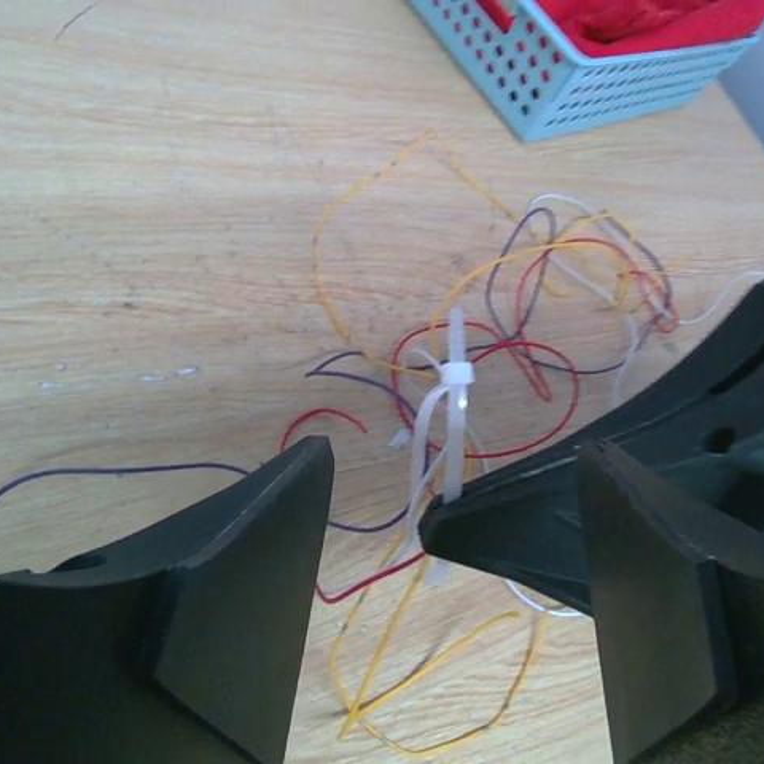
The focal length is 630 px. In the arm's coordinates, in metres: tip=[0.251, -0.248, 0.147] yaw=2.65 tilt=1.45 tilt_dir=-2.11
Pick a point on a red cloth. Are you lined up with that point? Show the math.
Red cloth: pixel (604, 27)
Going straight down, the gripper lands at: (297, 592)
Error right in the picture ~ 0.156 m
Error up in the picture ~ 0.411 m
Picture right, in the arm's axes = (cos(yaw), sin(yaw)) = (cos(2.65), sin(2.65)) = (-0.882, 0.472)
Picture up, in the arm's axes = (-sin(yaw), cos(yaw)) = (-0.472, -0.882)
Move = error right * picture right + error up * picture up = 0.156 * (-0.882, 0.472) + 0.411 * (-0.472, -0.882) = (-0.332, -0.289) m
New position = tip + move = (0.251, -0.248) + (-0.332, -0.289) = (-0.081, -0.537) m
Length of the move = sqrt((-0.332)**2 + (-0.289)**2) = 0.440 m
Lined up (within 0.02 m)? 0.440 >= 0.02, so no
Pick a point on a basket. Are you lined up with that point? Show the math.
Basket: pixel (551, 91)
Going straight down, the gripper lands at: (297, 592)
Error right in the picture ~ 0.121 m
Error up in the picture ~ 0.346 m
Picture right, in the arm's axes = (cos(yaw), sin(yaw)) = (cos(2.65), sin(2.65)) = (-0.882, 0.472)
Picture up, in the arm's axes = (-sin(yaw), cos(yaw)) = (-0.472, -0.882)
Move = error right * picture right + error up * picture up = 0.121 * (-0.882, 0.472) + 0.346 * (-0.472, -0.882) = (-0.270, -0.248) m
New position = tip + move = (0.251, -0.248) + (-0.270, -0.248) = (-0.019, -0.496) m
Length of the move = sqrt((-0.270)**2 + (-0.248)**2) = 0.367 m
Lined up (within 0.02 m)? 0.367 >= 0.02, so no
